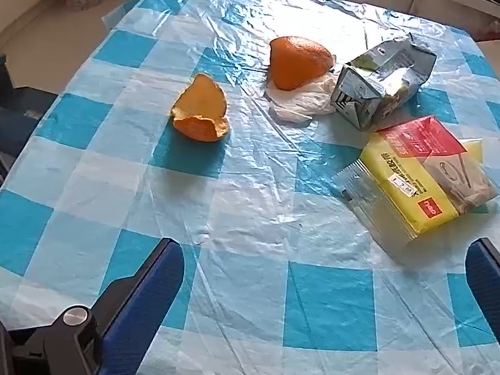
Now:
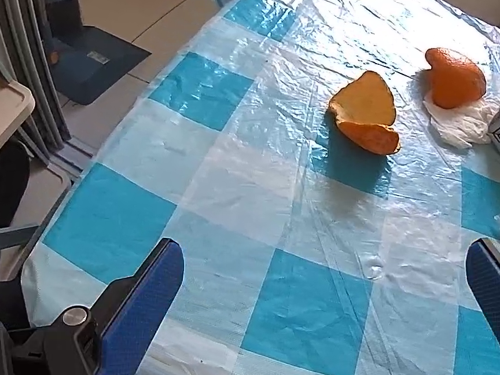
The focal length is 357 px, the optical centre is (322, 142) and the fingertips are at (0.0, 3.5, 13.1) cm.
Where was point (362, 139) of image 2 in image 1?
[189, 132]
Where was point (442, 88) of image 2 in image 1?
[279, 72]
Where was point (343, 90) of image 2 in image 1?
[182, 96]
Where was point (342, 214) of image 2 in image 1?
[177, 196]
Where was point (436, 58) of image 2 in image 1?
[275, 48]
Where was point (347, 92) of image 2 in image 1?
[186, 97]
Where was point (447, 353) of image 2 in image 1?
[275, 305]
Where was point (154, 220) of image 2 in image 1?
[39, 222]
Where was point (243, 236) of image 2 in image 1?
[98, 223]
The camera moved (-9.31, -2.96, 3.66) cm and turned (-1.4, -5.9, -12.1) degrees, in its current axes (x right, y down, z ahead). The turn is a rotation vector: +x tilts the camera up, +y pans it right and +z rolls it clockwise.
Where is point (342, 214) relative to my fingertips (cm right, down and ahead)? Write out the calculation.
Same point in image 1: (177, 196)
Lens distortion: too large to triangulate
Estimated depth ~ 20.2 cm
Right of the camera = (x - centre x) * depth / focal length = (342 - 322) * 20.2 / 357 = 1.1 cm
Down from the camera = (y - centre y) * depth / focal length = (214 - 142) * 20.2 / 357 = 4.1 cm
From the fingertips = (right, down, depth) - fingertips = (1.1, 4.1, 20.2) - (0.0, 3.5, 13.1) = (1.1, 0.6, 7.1) cm
Is that point where the fingertips would close? no
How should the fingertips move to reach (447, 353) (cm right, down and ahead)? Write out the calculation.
Same point in image 1: (275, 305)
Lens distortion: too large to triangulate
Estimated depth ~ 16.0 cm
Right of the camera ~ 6.7 cm
Down from the camera ~ 11.4 cm
From the fingertips = (right, down, depth) - fingertips = (6.7, 11.4, 16.0) - (0.0, 3.5, 13.1) = (6.7, 7.9, 2.9) cm
Is that point where the fingertips would close? no
